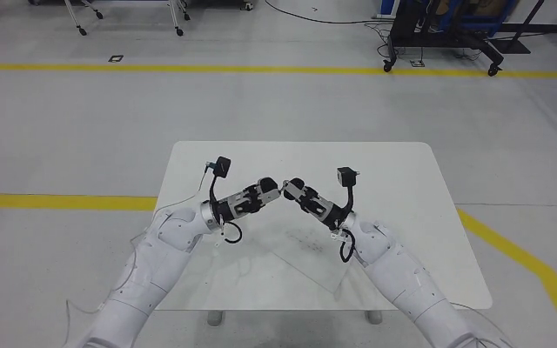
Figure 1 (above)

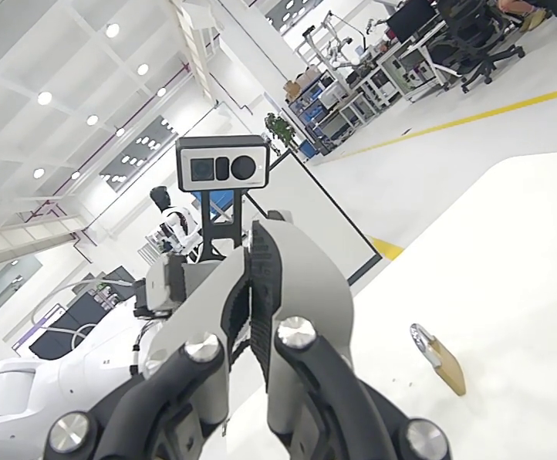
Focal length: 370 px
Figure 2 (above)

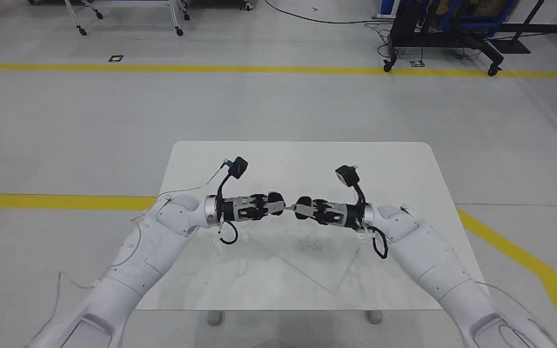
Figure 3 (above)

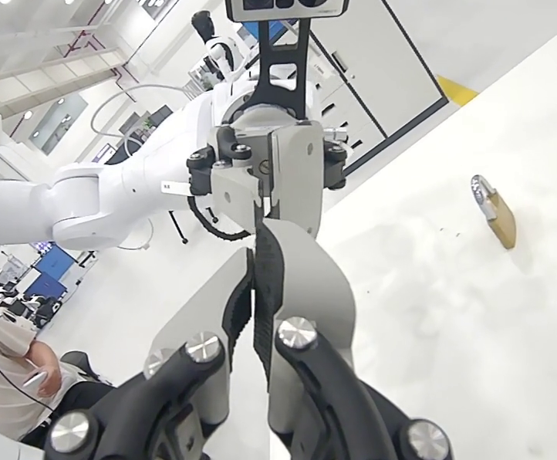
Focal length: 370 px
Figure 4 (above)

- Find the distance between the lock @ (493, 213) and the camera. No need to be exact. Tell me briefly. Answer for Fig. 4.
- I'd estimate 324 mm.
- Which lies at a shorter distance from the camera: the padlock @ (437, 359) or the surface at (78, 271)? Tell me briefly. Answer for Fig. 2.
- Pretty sure it's the padlock @ (437, 359).
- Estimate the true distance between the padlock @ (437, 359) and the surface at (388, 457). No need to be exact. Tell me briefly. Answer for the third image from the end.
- approx 290 mm
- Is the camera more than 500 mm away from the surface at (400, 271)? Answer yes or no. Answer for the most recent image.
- No.
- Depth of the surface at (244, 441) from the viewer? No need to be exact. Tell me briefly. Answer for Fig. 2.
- Roughly 487 mm.
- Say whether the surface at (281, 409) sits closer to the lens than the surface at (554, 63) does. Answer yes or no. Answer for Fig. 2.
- Yes.
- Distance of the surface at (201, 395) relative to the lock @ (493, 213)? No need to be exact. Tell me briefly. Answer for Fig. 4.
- Close to 314 mm.
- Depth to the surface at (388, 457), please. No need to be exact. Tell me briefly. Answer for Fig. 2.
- It's roughly 63 mm from the lens.
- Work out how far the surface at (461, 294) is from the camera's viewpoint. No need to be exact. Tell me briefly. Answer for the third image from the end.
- Its depth is about 420 mm.
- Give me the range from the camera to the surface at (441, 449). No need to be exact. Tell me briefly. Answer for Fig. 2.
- About 68 mm from the camera.
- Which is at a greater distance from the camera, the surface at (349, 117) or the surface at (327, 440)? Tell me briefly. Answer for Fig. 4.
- The surface at (349, 117), by depth.
